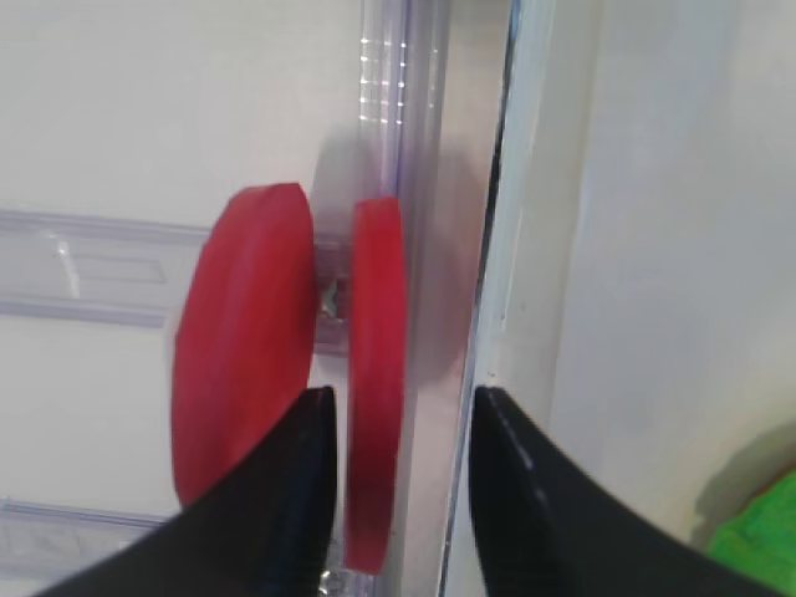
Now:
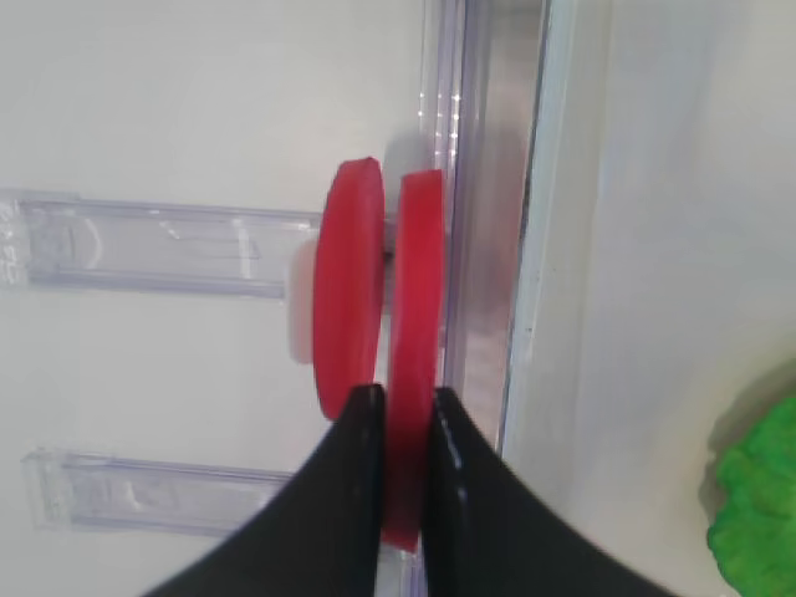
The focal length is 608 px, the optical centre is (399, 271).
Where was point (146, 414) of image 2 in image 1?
[41, 456]
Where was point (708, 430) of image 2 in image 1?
[696, 494]
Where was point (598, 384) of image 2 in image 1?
[571, 439]
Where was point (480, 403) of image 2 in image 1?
[432, 455]
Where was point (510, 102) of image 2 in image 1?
[472, 103]
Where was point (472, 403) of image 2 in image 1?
[422, 455]
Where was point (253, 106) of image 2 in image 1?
[148, 97]
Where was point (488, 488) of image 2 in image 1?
on the gripper
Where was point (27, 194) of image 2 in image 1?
out of view
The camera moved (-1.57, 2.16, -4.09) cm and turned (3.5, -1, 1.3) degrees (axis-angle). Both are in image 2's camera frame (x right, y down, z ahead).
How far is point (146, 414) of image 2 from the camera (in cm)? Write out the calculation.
In image 1: (41, 456)
Lens distortion: small
Without the rotation = (41, 456) rotated by (-3.5, 1, -1.3) degrees = (53, 503)
Shift in x = 53 - 146 = -93 px
Pixels from centre = 53 - 399 = -346 px
Depth = (focal length * move right - pixels from centre * move ahead) / shift = (608 * (-1.57) - (-346) * (-4.09)) / (-93) = (-954.56 - 1415.14) / (-93) = -2369.7 / (-93) = 25.5 cm
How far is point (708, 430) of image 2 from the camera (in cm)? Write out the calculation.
In image 1: (696, 494)
Lens distortion: small
Without the rotation = (696, 494) rotated by (-3.5, 1, -1.3) degrees = (722, 532)
Shift in y = 532 - 430 = 102 px
Pixels from centre = 532 - 271 = 261 px
Depth = (focal length * move down - pixels from centre * move ahead) / shift = (608 * 2.16 - 261 * (-4.09)) / 102 = (1313.28 - (-1067.49)) / 102 = 2380.77 / 102 = 23.3 cm
